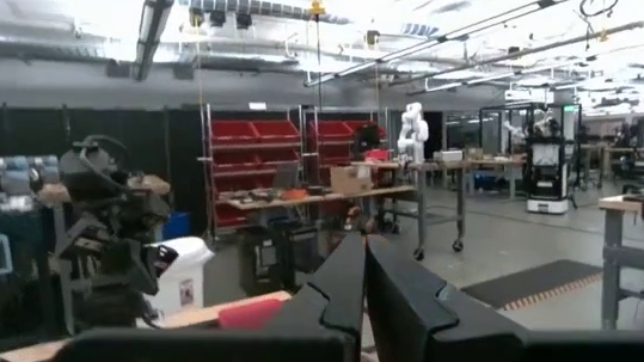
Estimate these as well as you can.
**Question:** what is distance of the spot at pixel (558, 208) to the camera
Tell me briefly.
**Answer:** About 5.30 m from the camera.

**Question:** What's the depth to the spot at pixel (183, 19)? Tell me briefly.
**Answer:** The depth is 4.11 m.

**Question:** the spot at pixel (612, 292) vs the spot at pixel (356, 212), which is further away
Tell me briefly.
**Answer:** That's the spot at pixel (356, 212).

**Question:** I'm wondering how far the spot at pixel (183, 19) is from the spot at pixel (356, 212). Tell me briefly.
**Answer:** 2.78 m

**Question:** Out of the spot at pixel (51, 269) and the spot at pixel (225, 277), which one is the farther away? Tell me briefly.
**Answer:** I'd go with the spot at pixel (225, 277).

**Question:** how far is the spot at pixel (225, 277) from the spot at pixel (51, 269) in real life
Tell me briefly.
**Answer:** Roughly 1.29 m in a straight line.

